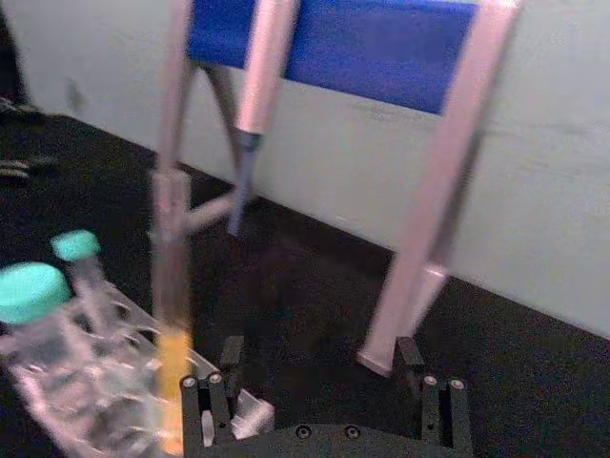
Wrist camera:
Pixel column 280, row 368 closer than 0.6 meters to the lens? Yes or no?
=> yes
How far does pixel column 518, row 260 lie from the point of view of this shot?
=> Roughly 0.384 meters from the viewpoint.
